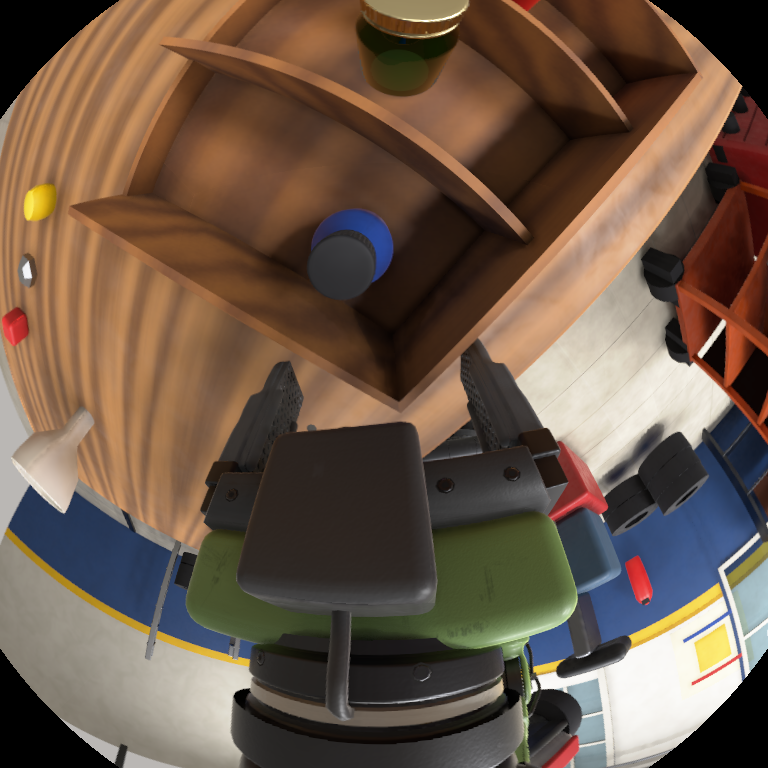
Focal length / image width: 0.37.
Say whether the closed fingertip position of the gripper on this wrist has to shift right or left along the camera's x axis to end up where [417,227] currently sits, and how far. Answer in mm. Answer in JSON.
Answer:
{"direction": "right", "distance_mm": 24}

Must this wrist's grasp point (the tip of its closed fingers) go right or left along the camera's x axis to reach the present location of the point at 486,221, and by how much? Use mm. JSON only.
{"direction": "right", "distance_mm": 58}

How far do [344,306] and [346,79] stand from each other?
148 millimetres

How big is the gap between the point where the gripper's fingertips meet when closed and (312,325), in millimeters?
45

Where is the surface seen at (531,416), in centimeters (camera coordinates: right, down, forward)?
(5.3, 1.2, 9.2)

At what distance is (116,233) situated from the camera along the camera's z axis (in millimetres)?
74

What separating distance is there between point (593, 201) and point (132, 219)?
0.720 feet

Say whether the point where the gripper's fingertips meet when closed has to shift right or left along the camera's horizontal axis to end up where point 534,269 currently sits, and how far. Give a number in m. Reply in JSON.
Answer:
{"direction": "right", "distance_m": 0.064}

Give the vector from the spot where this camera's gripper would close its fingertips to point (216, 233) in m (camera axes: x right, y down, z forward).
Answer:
(-0.099, -0.084, -0.024)

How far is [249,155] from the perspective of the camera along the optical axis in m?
0.115

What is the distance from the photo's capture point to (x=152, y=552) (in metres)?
3.151

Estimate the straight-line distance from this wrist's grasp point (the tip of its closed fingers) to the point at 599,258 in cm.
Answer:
19.4

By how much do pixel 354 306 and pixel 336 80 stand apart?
0.150m

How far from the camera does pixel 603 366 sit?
4.060ft

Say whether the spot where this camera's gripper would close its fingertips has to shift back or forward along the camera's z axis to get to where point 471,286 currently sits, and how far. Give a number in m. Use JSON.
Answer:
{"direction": "back", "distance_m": 0.029}

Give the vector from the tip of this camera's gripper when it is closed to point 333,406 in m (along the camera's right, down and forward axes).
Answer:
(-0.040, 0.028, 0.082)

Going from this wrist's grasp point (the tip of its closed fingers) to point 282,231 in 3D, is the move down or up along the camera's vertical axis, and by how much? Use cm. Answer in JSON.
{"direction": "up", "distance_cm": 8.5}

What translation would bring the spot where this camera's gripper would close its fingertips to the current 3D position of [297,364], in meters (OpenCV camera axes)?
(-0.064, -0.007, 0.056)

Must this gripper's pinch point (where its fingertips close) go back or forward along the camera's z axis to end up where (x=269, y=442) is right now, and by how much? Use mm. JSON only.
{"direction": "back", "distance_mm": 42}

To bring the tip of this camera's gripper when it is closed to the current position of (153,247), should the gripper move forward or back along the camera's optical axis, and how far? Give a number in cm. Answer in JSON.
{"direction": "back", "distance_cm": 7.0}
